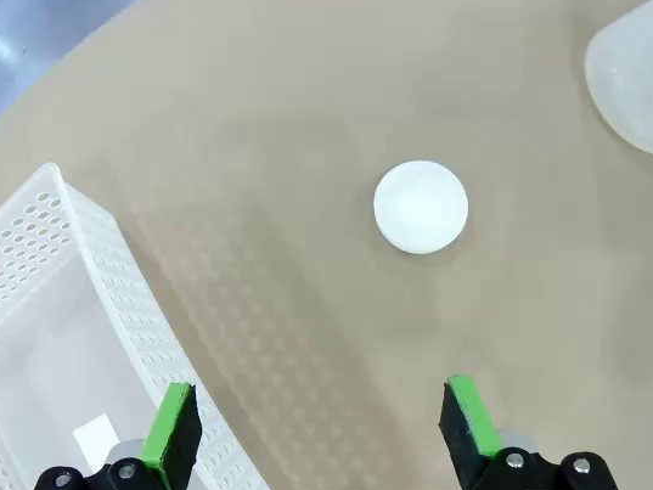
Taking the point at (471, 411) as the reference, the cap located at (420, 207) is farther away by 6 in.
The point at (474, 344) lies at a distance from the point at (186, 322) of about 7 in.
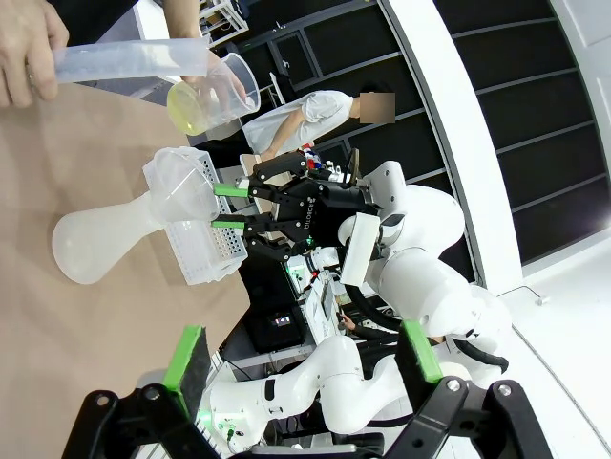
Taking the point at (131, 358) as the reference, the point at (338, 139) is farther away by 154 in.
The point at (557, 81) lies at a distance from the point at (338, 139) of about 130 in.
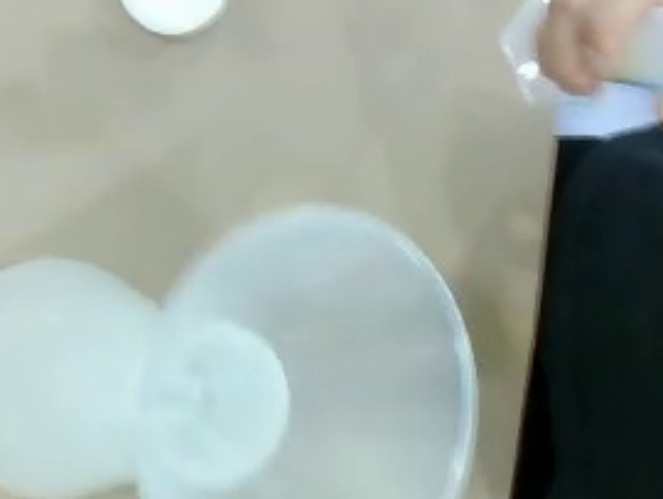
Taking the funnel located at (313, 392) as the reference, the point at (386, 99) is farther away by 10 in.
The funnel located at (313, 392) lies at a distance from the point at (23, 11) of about 10 in.
